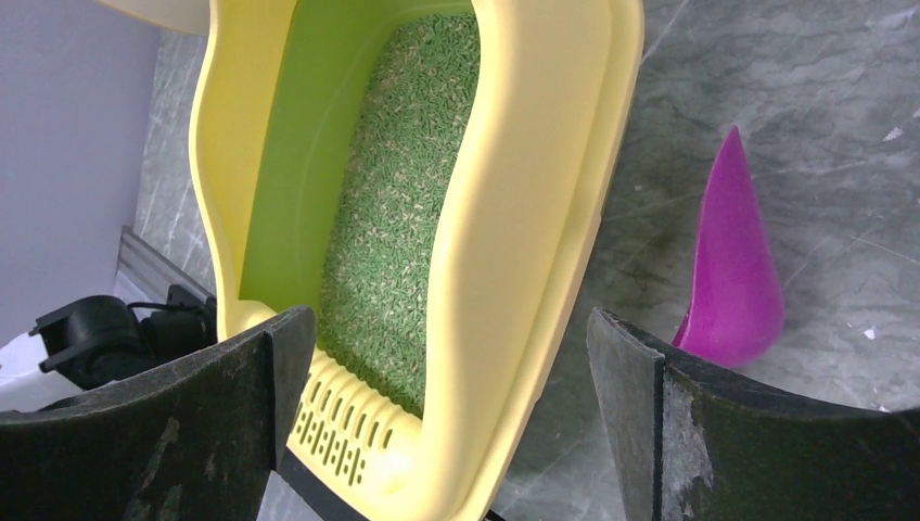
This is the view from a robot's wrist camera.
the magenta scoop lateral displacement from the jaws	right by 12.3 cm
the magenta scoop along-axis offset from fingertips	3.0 cm
